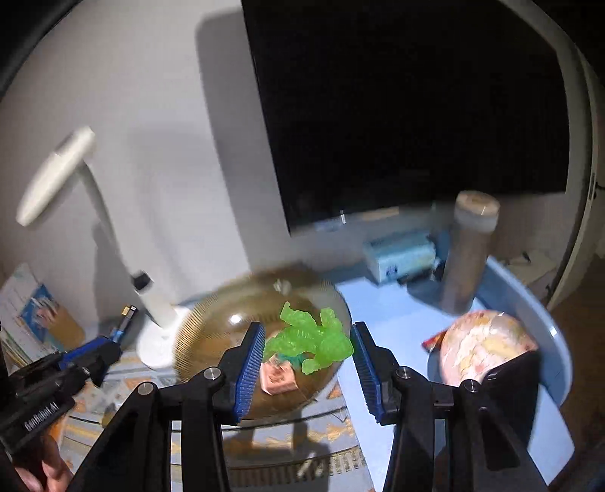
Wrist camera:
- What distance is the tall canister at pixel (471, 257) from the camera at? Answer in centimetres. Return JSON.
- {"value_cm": 28.0}
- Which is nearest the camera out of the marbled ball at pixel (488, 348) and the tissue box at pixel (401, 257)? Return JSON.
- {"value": "marbled ball"}
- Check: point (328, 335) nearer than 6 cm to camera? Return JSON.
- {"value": false}
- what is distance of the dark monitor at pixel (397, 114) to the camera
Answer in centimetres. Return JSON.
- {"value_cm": 24.9}
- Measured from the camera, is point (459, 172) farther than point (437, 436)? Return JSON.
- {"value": true}
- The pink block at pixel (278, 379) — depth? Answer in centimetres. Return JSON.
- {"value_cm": 29.5}
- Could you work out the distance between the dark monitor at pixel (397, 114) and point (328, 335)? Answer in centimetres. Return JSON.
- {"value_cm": 29.9}
